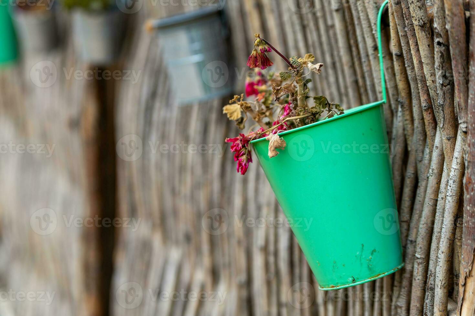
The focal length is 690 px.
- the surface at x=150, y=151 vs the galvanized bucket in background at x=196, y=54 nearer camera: the galvanized bucket in background at x=196, y=54
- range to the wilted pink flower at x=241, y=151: 72 centimetres
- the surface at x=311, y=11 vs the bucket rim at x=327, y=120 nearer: the bucket rim at x=327, y=120
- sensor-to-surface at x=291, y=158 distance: 72 centimetres
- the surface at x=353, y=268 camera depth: 73 centimetres
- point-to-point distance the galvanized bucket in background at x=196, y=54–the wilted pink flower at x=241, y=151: 33 centimetres
